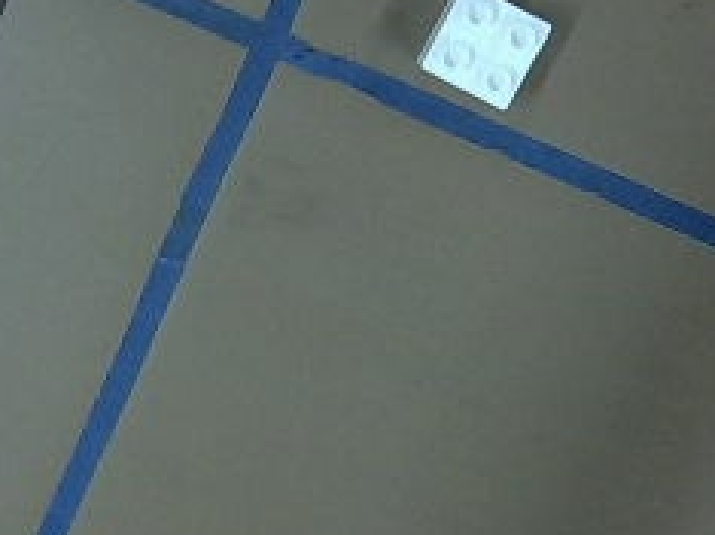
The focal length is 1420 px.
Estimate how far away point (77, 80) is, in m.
0.47
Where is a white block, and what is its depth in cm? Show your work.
Pixel: (485, 41)
Opposite edges: (438, 22), (528, 67)
Span in the image = sqrt((528 - 438)**2 + (67 - 22)**2) = 101 px
Physical span ~ 3.3 cm
Distance from the camera = focal length * physical span / span in the image = 1420 * 3.3 / 101 = 46.4 cm
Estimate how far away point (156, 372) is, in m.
0.49
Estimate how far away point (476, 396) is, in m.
0.50
